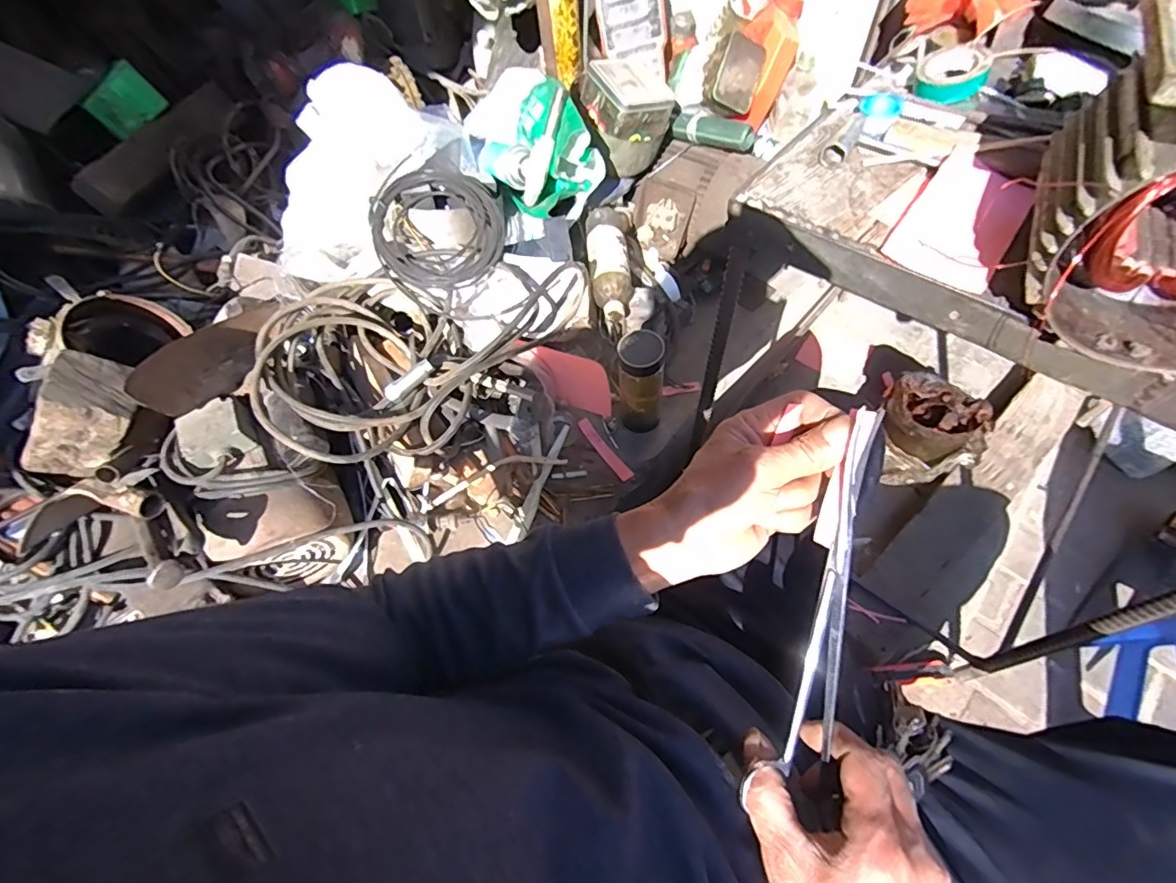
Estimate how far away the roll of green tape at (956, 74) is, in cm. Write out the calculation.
Edges: (913, 74), (989, 74)
True size ≈ 7.6 cm
Size in pixels = 989 − 913 = 76 px
Focal length ≈ 520 px
Depth = focal length × true size ÷ size in pixels = 520 × 7.6 ÷ 76 = 52.0 cm
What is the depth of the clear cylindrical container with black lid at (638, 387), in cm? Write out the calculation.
Edges: (641, 329), (641, 433)
True size ≈ 15.6 cm
Size in pixels = 433 − 329 = 104 px
Depth = focal length × true size ÷ size in pixels = 520 × 15.6 ÷ 104 = 78.0 cm
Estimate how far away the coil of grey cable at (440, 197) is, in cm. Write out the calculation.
Edges: (370, 224), (506, 224)
True size ≈ 21.1 cm
Size in pixels = 506 − 370 = 136 px
Depth = focal length × true size ÷ size in pixels = 520 × 21.1 ÷ 136 = 80.7 cm
